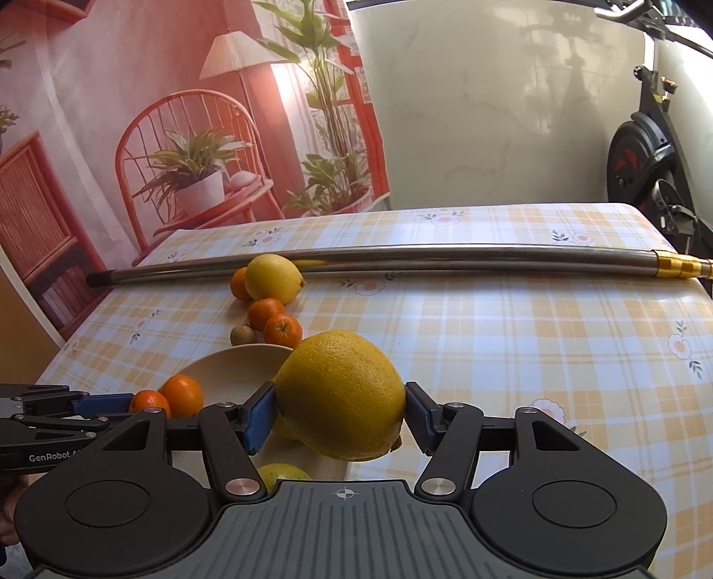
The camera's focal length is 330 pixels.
> The spot at pixel (600,134) to the spot at pixel (199,61), how far in m?
1.463 meters
> The spot at pixel (84,267) to the spot at pixel (409,122), how far in m?
1.228 meters
> The spot at pixel (264,53) to the spot at pixel (318,465), how far in m?
0.999 meters
> Distance of the spot at pixel (318,465) from the lens in m?
0.205 meters
> Tell me by how much the spot at pixel (409,122) is farther from the camera than the spot at pixel (199,61). Measure in m.
0.547 meters
> How much farther away does the spot at pixel (600,134) sit than the spot at pixel (84,267) in m?
0.285 meters
> Could you estimate how far the spot at pixel (264,53) is from the camera in m?
0.718 meters
> Please report the distance between the lens and the spot at pixel (484,132). Measure in m.
1.105 meters
